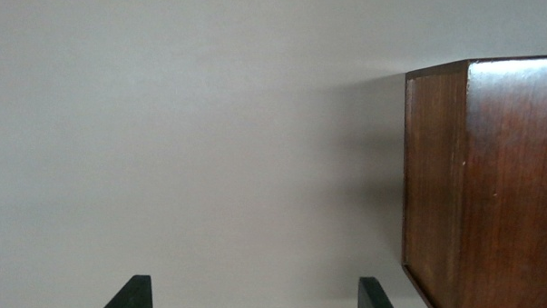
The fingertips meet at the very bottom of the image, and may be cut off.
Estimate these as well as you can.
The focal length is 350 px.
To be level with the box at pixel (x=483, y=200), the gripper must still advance 23.6 centimeters.
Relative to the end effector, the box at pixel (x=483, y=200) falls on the right.
